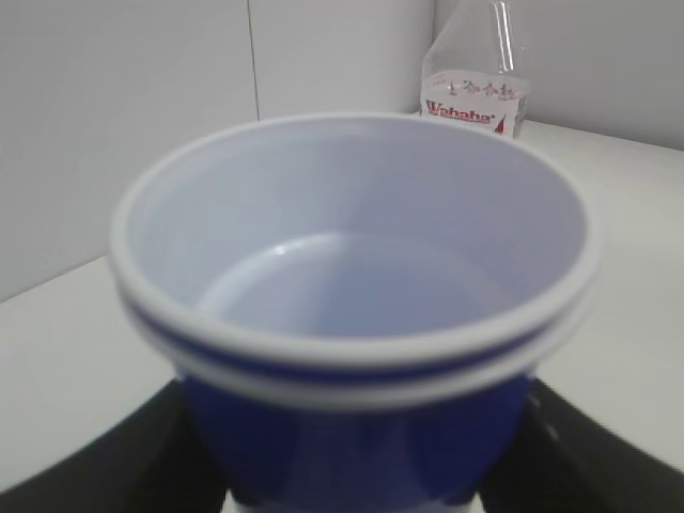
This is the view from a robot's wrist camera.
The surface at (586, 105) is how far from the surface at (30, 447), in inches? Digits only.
28.1

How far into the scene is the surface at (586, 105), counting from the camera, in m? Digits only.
0.710

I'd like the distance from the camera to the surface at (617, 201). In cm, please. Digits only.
54.6

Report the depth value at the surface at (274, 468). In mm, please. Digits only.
71

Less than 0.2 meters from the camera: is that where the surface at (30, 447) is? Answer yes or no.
No

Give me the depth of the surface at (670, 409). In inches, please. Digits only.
12.3

